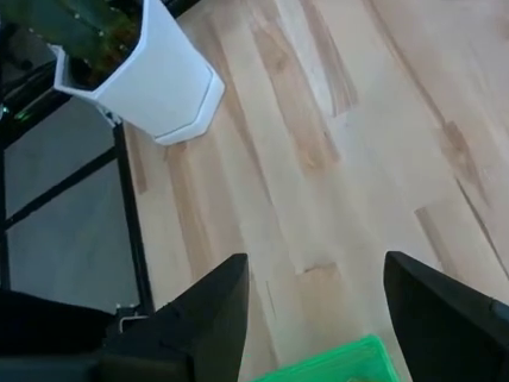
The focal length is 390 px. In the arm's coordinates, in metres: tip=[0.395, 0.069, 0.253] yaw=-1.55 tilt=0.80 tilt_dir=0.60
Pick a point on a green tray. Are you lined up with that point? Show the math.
Green tray: at (356, 363)
Where the gripper would land if it went straight down: (448, 304)
Error right in the image ~ -0.080 m
Error up in the image ~ -0.049 m
Image right, in the arm's axes = (cos(yaw), sin(yaw)) = (cos(-1.55), sin(-1.55)) = (0.021, -1.000)
Image up, in the arm's axes = (-sin(yaw), cos(yaw)) = (1.000, 0.021)
Move = error right * image right + error up * image up = -0.080 * (0.021, -1.000) + (-0.049) * (1.000, 0.021) = (-0.051, 0.079) m
Goal = tip + move = (0.395, 0.069) + (-0.051, 0.079) = (0.344, 0.148) m
Length of the move = sqrt((-0.051)**2 + 0.079**2) = 0.094 m
Lined up (within 0.02 m)? 0.094 >= 0.02, so no
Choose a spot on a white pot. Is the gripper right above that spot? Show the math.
White pot: at (163, 89)
Where the gripper would land if it went straight down: (448, 304)
Error right in the image ~ -0.250 m
Error up in the image ~ 0.225 m
Image right, in the arm's axes = (cos(yaw), sin(yaw)) = (cos(-1.55), sin(-1.55)) = (0.021, -1.000)
Image up, in the arm's axes = (-sin(yaw), cos(yaw)) = (1.000, 0.021)
Move = error right * image right + error up * image up = -0.250 * (0.021, -1.000) + 0.225 * (1.000, 0.021) = (0.220, 0.255) m
Goal = tip + move = (0.395, 0.069) + (0.220, 0.255) = (0.615, 0.324) m
Length of the move = sqrt(0.220**2 + 0.255**2) = 0.337 m
Lined up (within 0.02 m)? 0.337 >= 0.02, so no
